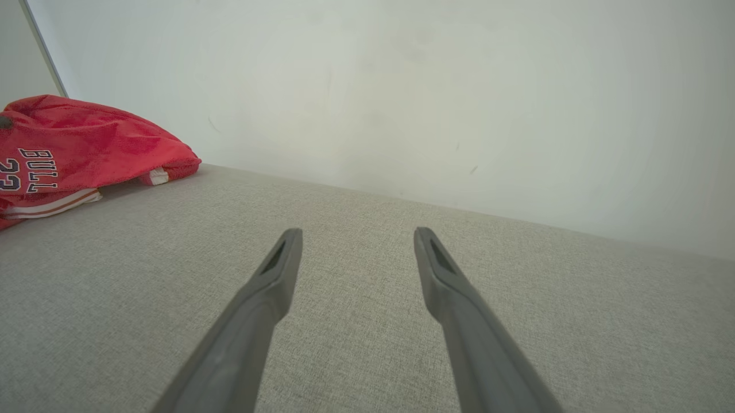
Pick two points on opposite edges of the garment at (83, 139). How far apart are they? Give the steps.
Actual size ≈ 12.3 cm
Edges: (72, 99), (101, 198)
Size in pixels = sqrt((101 - 72)^2 + (198 - 99)^2) = 103 px
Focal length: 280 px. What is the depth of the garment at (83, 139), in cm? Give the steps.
Depth = focal length * actual size / size in pixels = 280 * 12.3 / 103 = 33.4 cm
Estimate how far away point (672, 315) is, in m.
0.192
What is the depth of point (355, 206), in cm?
32.4
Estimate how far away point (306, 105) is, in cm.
49.6
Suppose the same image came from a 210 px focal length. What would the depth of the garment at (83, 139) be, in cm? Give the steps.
Depth = focal length * actual size / size in pixels = 210 * 12.3 / 103 = 25.1 cm
